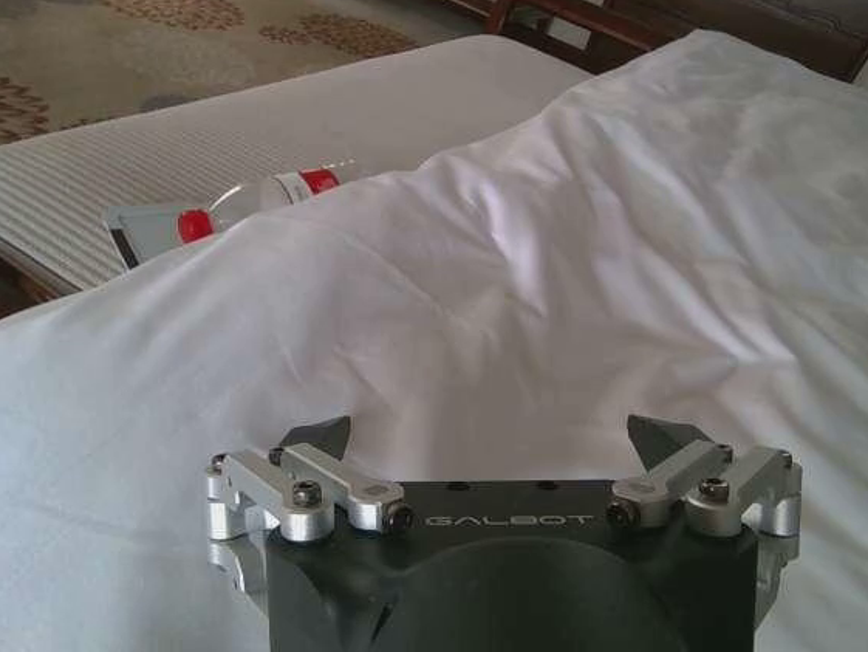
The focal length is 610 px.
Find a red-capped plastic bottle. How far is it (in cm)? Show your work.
Pixel: (277, 191)
Edges: (178, 228), (353, 161)
Size in pixels = √((353 − 178)² + (228 − 161)²) = 187 px
Actual size ≈ 18.5 cm
Distance = focal length × actual size / size in pixels = 610 × 18.5 / 187 = 60.3 cm
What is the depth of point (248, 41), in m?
2.247
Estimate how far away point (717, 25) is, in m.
2.723
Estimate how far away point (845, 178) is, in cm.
71.5
